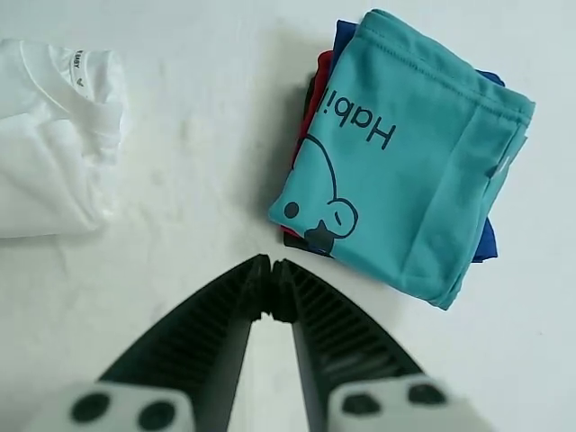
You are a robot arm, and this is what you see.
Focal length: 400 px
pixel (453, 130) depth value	292 mm
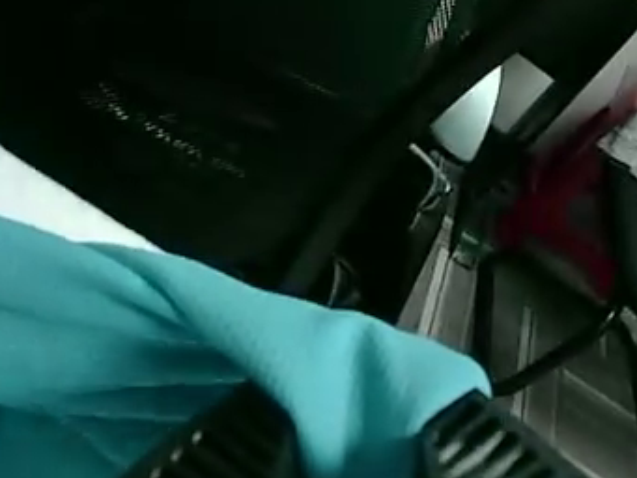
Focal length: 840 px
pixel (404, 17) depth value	614 mm
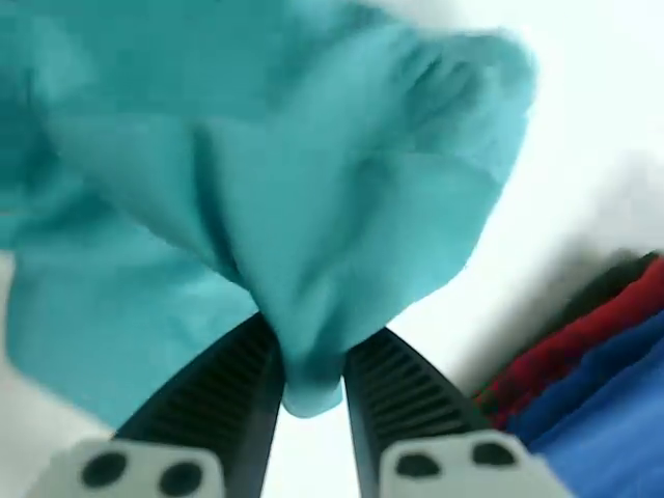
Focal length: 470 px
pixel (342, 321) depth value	120 mm
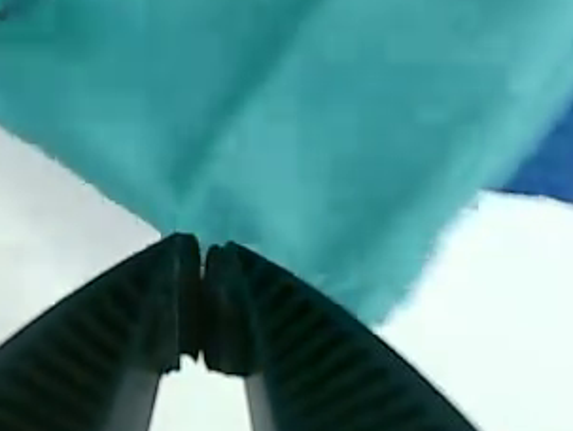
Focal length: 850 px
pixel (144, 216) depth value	165 mm
